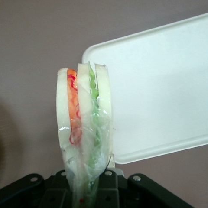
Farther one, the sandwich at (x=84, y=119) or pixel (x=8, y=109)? Of the sandwich at (x=84, y=119) and pixel (x=8, y=109), the more remote from the camera is pixel (x=8, y=109).
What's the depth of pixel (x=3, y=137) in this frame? The depth of pixel (x=3, y=137) is 38.8 centimetres.
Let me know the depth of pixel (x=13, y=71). In camera coordinates, pixel (x=13, y=71) has a depth of 37.2 centimetres.
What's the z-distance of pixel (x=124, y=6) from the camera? The estimated depth of pixel (x=124, y=6) from the camera is 35.0 centimetres.
